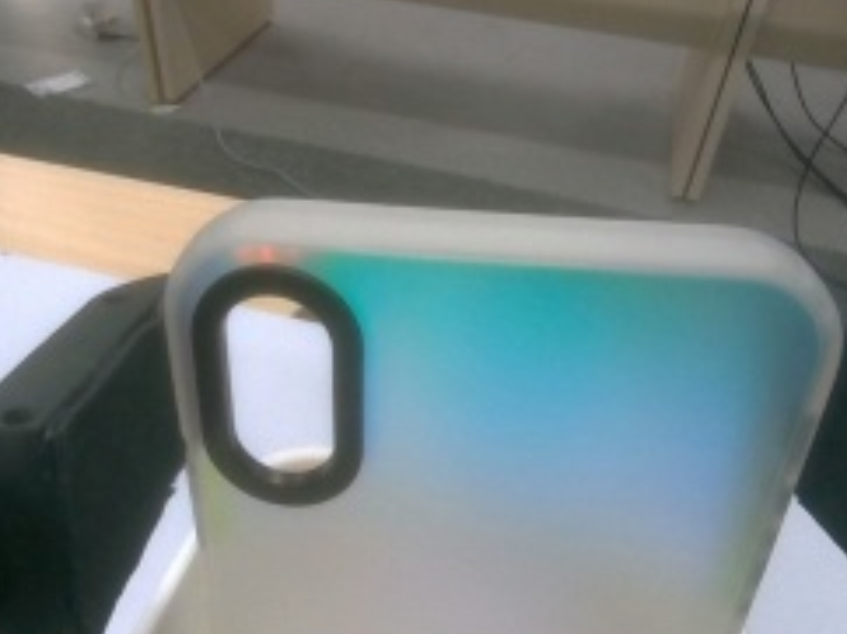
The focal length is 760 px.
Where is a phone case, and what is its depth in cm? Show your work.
Pixel: (582, 362)
Edge pixels: (187, 443), (806, 443)
Span in the image = 806 − 187 = 619 px
Real span ≈ 6.2 cm
Depth = focal length × real span ÷ span in the image = 760 × 6.2 ÷ 619 = 7.6 cm
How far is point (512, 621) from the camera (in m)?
0.087
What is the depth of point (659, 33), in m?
1.423
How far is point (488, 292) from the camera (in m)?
0.068
